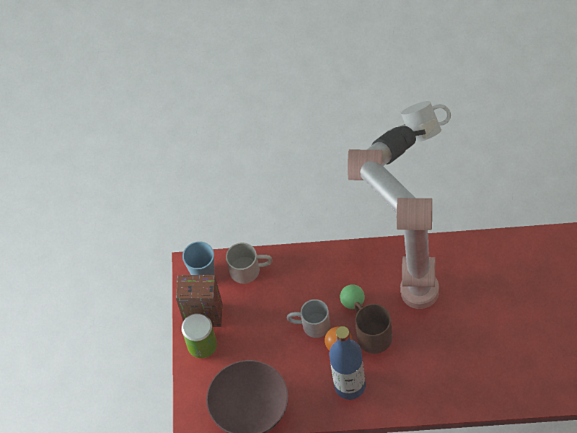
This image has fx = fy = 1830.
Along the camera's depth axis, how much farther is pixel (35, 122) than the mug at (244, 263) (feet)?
Estimated 4.1 ft.
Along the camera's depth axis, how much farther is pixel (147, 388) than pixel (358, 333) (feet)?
Estimated 3.1 ft.
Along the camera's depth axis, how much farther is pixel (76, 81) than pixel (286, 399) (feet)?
Estimated 5.1 ft.
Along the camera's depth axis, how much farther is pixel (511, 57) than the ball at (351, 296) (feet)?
Estimated 4.4 ft.
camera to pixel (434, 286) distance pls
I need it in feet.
Roughly 14.6 ft.
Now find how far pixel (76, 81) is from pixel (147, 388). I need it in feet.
About 3.7 ft, straight-line.
